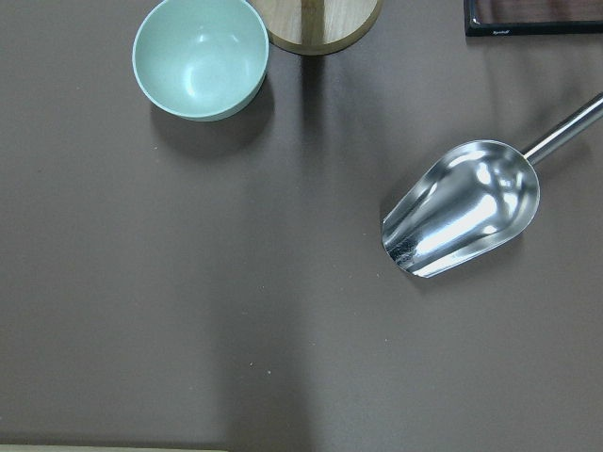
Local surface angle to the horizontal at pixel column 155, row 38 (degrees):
56 deg
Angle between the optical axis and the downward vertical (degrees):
9 deg
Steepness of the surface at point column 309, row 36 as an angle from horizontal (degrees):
1 deg
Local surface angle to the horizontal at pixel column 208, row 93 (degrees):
3 deg
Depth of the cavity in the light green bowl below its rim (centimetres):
4.4 cm
